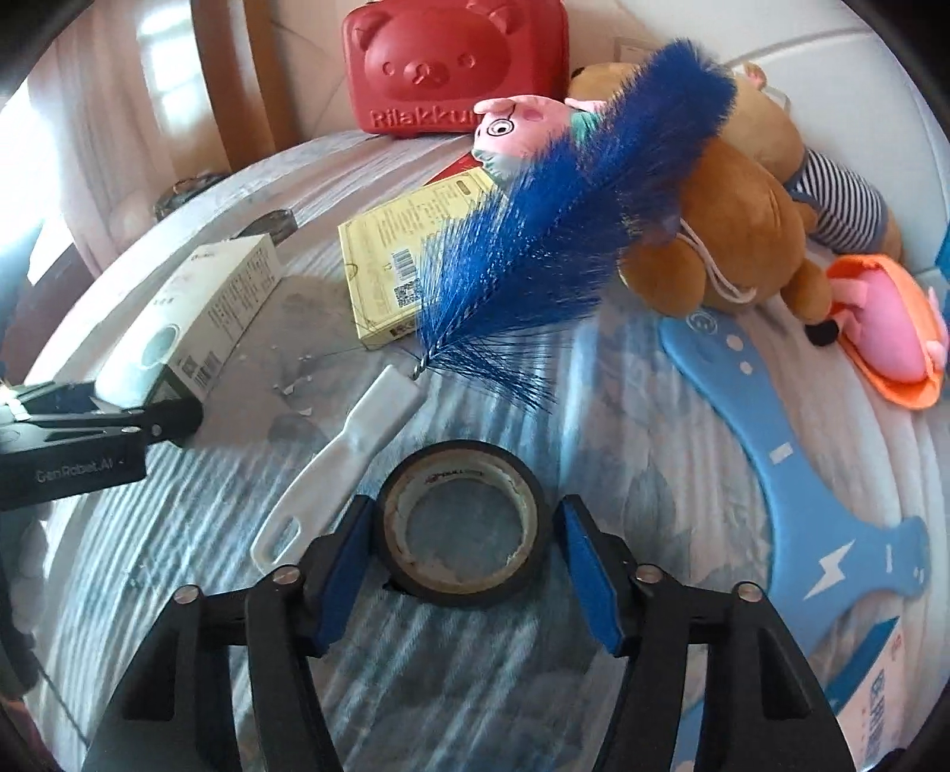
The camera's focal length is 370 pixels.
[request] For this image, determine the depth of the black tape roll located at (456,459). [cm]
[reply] Roughly 11.9 centimetres from the viewpoint.
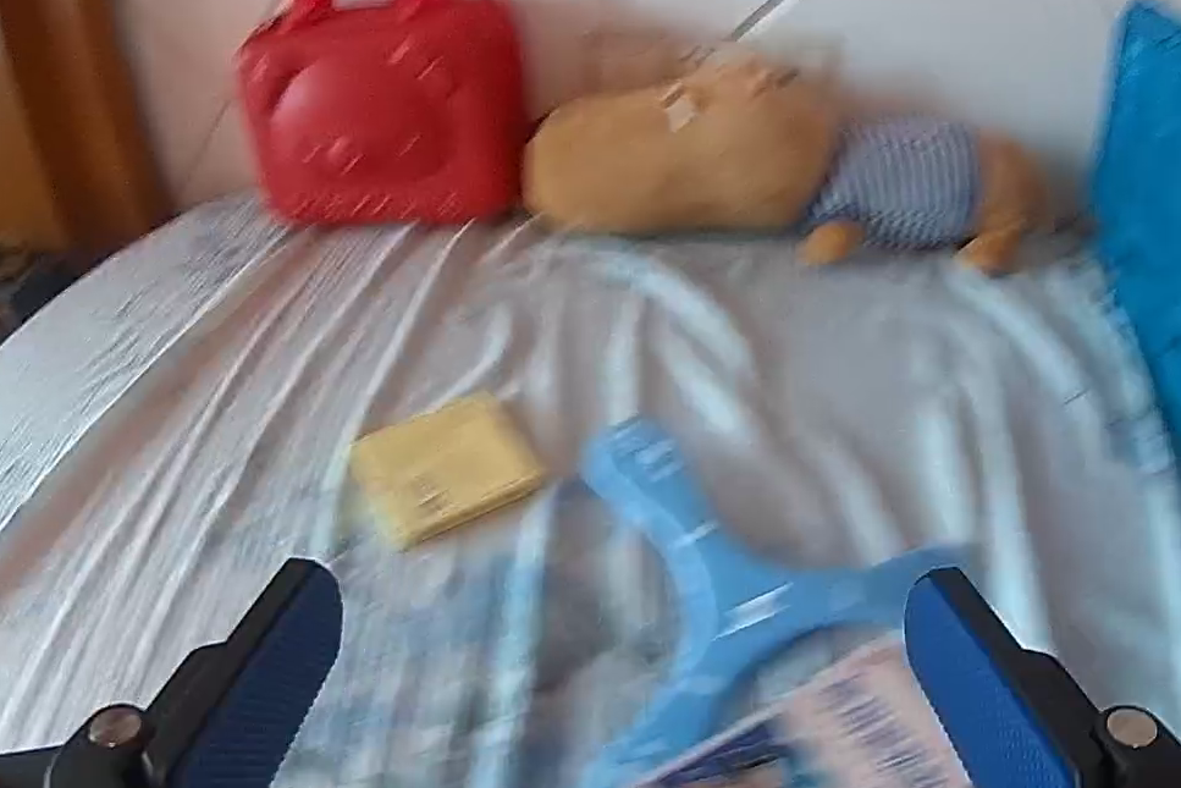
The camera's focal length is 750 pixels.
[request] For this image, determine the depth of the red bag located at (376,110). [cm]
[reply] Roughly 64.6 centimetres from the viewpoint.
